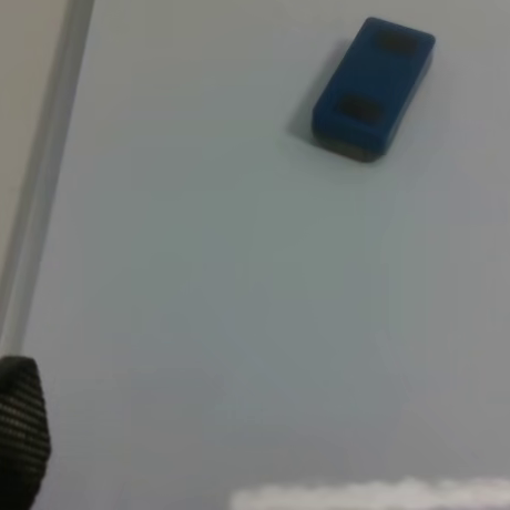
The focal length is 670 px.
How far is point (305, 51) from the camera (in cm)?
43.8
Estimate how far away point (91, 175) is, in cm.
38.6
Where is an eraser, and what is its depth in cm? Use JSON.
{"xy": [363, 104], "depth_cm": 38.1}
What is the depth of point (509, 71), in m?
0.428
